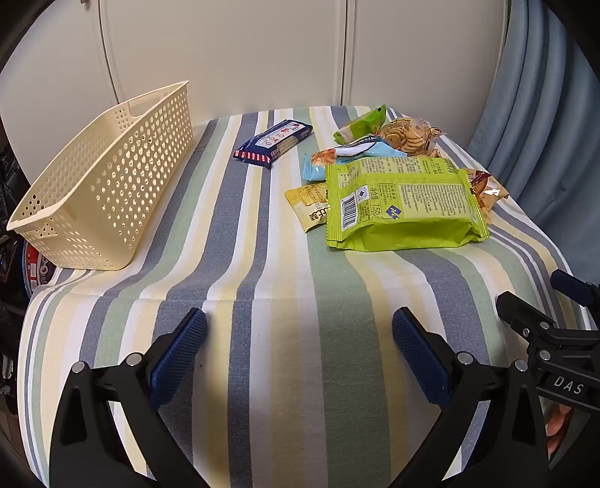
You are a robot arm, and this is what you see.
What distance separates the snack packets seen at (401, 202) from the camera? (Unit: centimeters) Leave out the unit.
16

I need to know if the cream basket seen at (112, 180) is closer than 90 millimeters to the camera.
no

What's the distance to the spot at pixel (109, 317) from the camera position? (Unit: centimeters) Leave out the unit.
12

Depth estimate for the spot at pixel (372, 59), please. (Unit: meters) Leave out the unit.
0.32

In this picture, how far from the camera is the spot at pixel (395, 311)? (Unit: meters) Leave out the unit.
0.10

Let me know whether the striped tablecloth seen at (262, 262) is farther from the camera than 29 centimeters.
no

